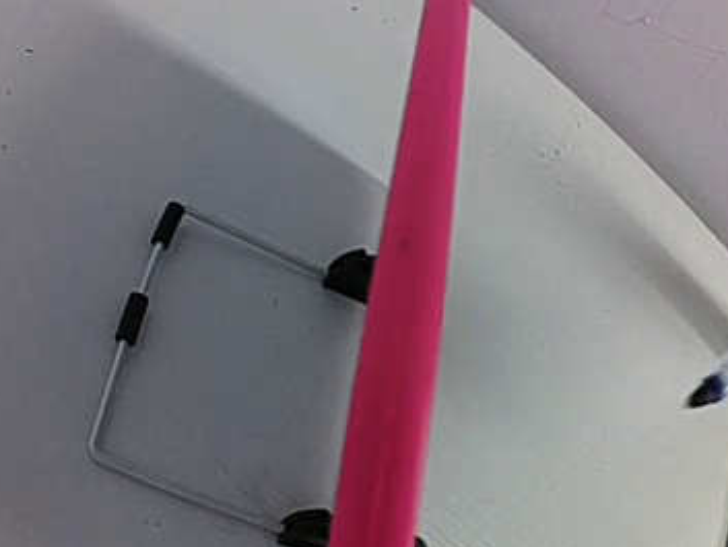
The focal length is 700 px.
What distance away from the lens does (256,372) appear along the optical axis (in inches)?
14.13

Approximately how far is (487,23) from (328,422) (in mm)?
519

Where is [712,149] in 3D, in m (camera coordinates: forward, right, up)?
(0.706, 0.385, 0.141)

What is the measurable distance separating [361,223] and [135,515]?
0.239 meters

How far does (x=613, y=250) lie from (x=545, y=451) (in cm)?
23.7

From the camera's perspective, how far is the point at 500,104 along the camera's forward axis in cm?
63.1

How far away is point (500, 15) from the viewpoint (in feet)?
2.460

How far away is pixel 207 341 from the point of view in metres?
0.354

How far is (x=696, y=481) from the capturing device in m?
0.484

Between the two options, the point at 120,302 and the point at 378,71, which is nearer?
the point at 120,302

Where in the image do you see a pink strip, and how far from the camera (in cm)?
[413,263], 6.1 cm

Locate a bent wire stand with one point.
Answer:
(133, 320)

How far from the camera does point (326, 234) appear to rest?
435mm

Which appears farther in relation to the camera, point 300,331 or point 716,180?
point 716,180

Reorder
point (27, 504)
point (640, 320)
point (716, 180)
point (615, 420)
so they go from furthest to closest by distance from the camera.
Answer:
1. point (716, 180)
2. point (640, 320)
3. point (615, 420)
4. point (27, 504)

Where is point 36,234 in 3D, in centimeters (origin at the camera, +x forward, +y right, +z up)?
(33.7, -17.0, 2.2)

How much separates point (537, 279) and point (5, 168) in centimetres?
37.0

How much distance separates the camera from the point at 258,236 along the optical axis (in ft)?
1.342

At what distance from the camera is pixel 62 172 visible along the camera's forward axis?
1.197ft
